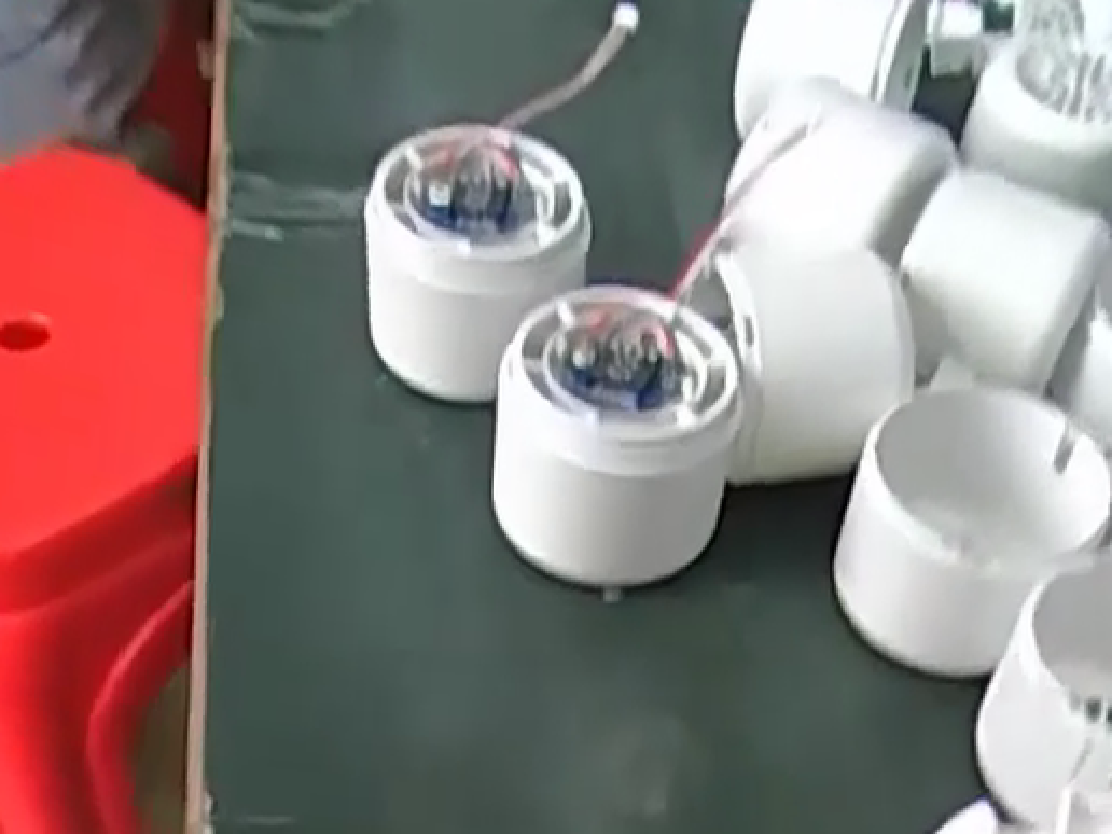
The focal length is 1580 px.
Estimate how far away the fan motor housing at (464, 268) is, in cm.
43.8
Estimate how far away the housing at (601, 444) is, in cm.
39.6
